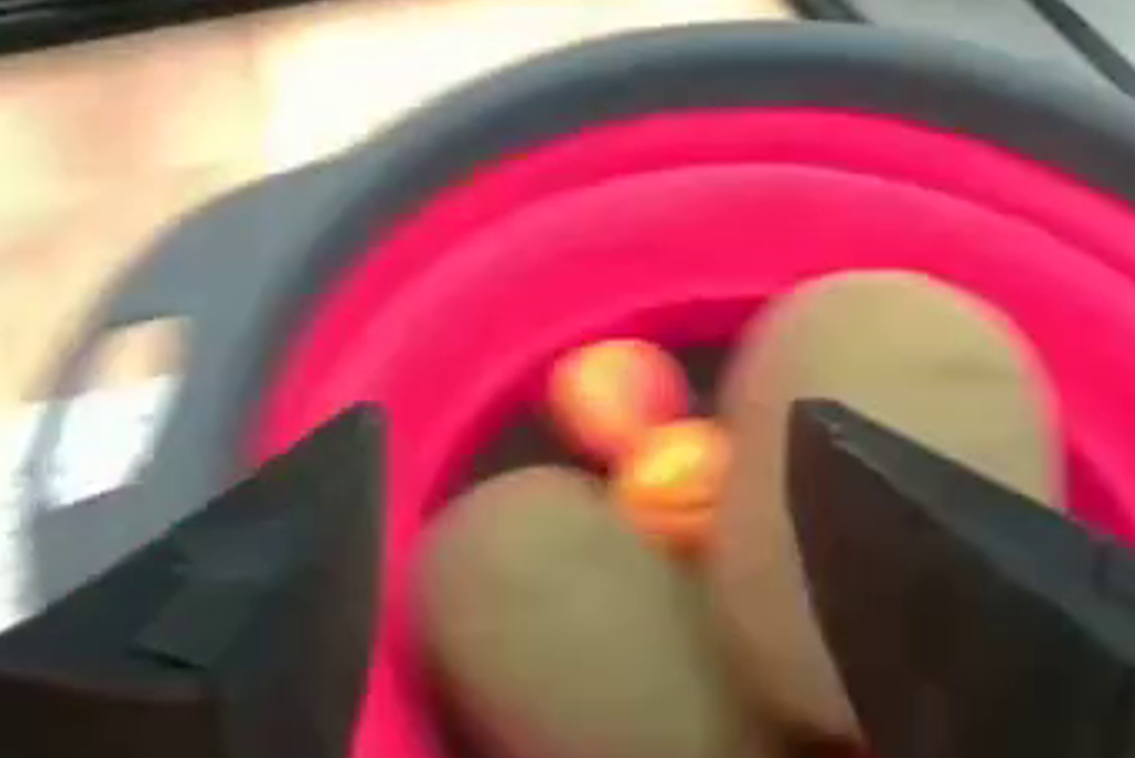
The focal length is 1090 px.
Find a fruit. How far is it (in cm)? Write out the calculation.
Pixel: (619, 732)
Opposite edges: (477, 746), (703, 603)
Size in the image = sqrt((703 - 477)^2 + (746 - 603)^2) = 267 px
Physical size ≈ 4.3 cm
Distance = focal length * physical size / size in the image = 1090 * 4.3 / 267 = 17.6 cm
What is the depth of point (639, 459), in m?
0.192
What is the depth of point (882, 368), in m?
0.159
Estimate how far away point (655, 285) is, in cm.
23.8
